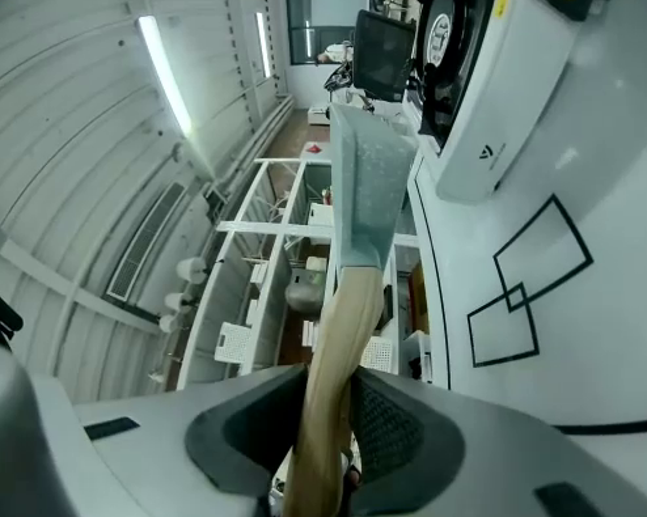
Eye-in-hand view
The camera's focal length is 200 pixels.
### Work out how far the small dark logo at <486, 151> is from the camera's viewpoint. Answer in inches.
Its depth is about 4.9 inches.

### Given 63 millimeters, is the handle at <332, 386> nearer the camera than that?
No

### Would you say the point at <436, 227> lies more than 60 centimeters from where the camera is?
No

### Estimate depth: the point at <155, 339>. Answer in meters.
The point at <155, 339> sits about 1.645 meters away.

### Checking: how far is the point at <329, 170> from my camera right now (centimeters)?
Estimated at 210.4 centimeters.

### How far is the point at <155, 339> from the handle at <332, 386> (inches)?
It's about 98.5 inches.

